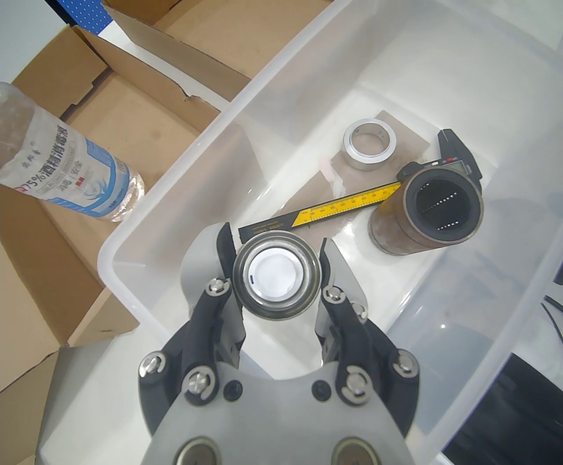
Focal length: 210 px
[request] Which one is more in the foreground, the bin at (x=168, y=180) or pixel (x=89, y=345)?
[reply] the bin at (x=168, y=180)
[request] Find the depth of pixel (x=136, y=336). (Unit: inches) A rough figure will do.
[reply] 8 inches
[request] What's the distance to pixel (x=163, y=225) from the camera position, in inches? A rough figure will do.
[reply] 5 inches
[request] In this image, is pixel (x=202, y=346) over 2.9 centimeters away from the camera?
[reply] yes
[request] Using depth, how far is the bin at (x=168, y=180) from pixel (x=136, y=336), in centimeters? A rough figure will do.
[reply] 18 centimeters
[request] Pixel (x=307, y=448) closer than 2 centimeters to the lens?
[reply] no
